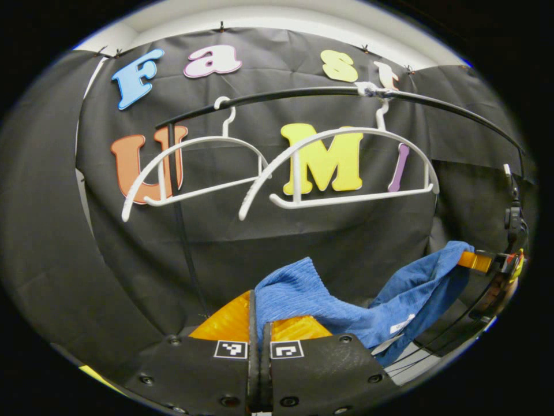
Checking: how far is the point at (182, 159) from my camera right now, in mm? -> Approximately 493 millimeters.
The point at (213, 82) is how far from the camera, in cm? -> Approximately 45.9 centimeters.
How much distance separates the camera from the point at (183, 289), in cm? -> It's roughly 66.0 centimeters from the lens.
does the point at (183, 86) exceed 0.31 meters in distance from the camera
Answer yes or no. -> yes
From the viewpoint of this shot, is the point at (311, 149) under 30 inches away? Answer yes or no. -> yes
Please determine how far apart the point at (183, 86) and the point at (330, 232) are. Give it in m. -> Roughly 0.827 meters in a straight line.
